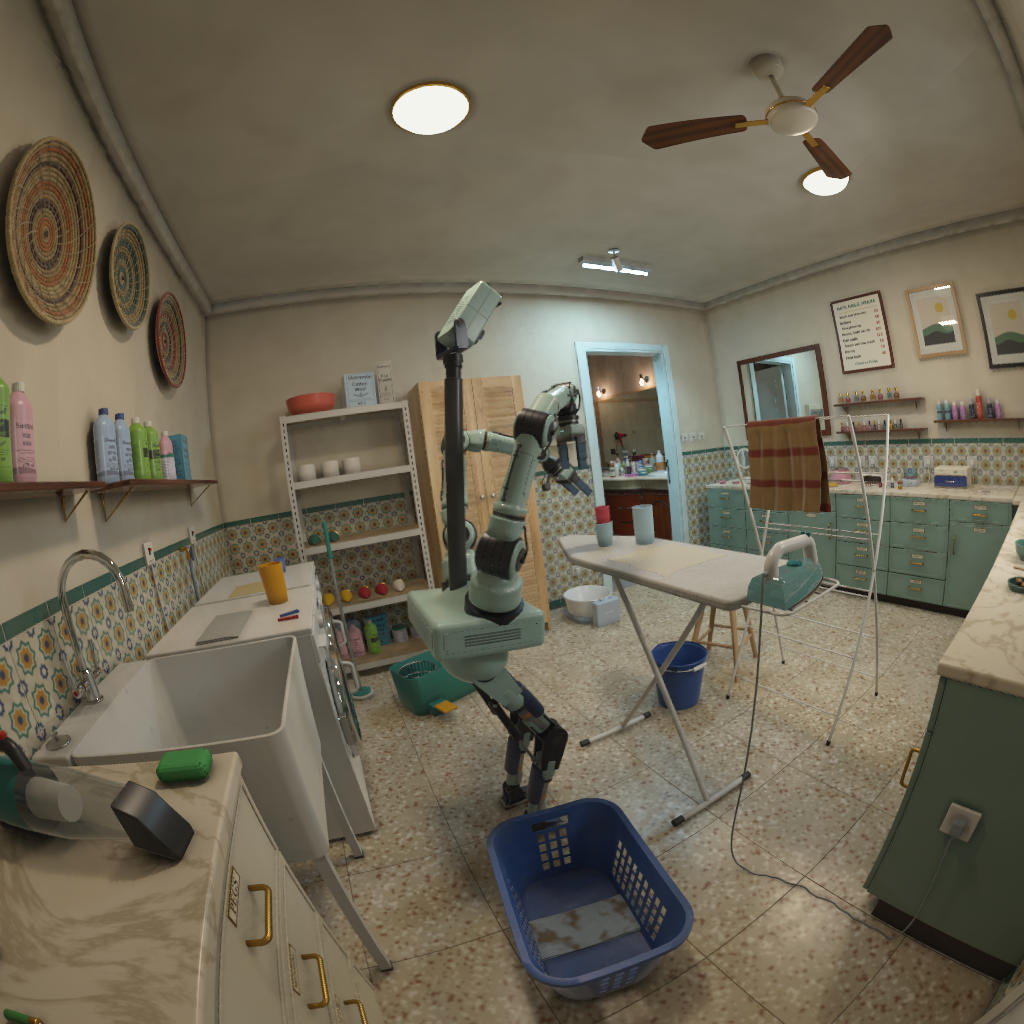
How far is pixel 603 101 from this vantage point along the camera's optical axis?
4.072 feet

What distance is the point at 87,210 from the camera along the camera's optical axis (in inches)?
28.18

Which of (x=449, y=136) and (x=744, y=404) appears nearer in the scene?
(x=449, y=136)

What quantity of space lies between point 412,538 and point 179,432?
1.72 m

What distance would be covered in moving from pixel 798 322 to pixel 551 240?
2.31 meters

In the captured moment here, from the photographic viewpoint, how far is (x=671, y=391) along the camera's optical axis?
399.0 cm

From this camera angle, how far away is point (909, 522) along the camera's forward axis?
2.19m

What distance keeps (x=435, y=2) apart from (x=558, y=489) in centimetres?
321.6

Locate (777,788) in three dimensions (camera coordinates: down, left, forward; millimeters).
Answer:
(1003, -963, 1261)

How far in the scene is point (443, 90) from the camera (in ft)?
3.59

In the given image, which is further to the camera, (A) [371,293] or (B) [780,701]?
(A) [371,293]

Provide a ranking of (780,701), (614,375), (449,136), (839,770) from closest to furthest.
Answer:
1. (839,770)
2. (449,136)
3. (780,701)
4. (614,375)

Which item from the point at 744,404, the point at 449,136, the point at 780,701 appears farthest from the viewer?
the point at 744,404

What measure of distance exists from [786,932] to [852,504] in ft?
9.14

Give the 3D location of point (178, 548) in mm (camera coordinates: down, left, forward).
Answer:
(167, 1527, 1716)

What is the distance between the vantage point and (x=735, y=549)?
146.94 inches

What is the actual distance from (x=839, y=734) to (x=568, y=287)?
140.57 inches

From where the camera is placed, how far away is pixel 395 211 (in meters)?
1.96

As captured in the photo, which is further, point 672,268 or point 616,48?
point 672,268

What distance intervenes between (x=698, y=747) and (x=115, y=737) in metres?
1.99

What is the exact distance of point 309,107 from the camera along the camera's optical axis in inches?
41.35

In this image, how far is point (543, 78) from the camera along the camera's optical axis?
3.624 feet

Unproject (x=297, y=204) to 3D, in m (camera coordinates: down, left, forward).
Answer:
(-1.450, 1.011, 1.663)
